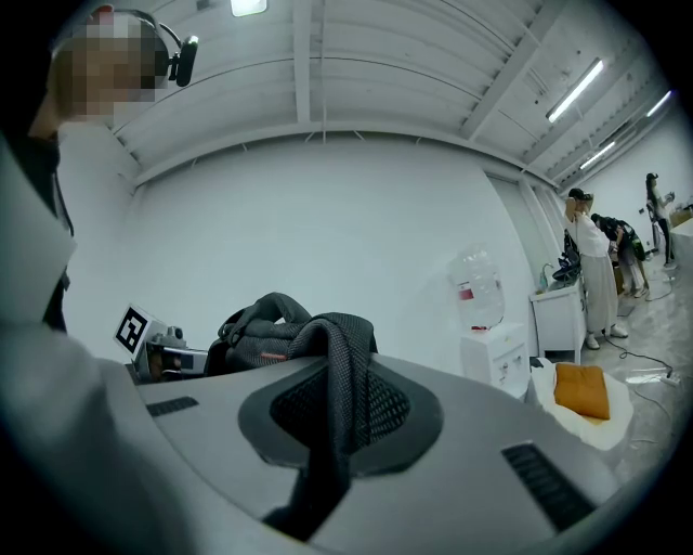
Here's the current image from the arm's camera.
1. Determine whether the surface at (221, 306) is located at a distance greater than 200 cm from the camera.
no
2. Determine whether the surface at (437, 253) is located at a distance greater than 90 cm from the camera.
yes
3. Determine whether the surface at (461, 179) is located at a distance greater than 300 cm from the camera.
no
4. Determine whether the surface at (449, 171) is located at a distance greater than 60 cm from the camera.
yes
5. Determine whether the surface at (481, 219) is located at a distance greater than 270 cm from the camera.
no
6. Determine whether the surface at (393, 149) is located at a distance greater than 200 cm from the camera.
no
